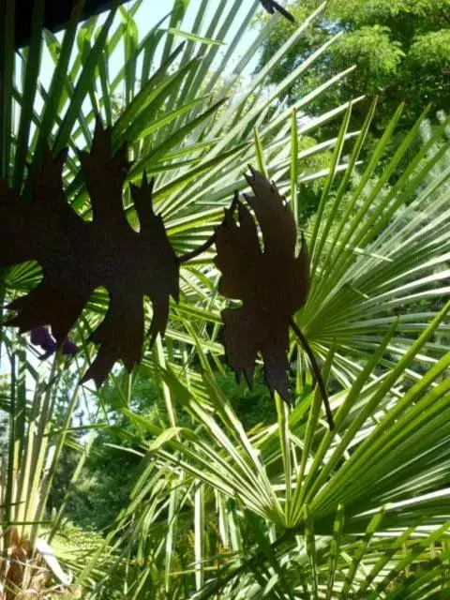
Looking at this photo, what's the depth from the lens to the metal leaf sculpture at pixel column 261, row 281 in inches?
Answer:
40.1 inches.
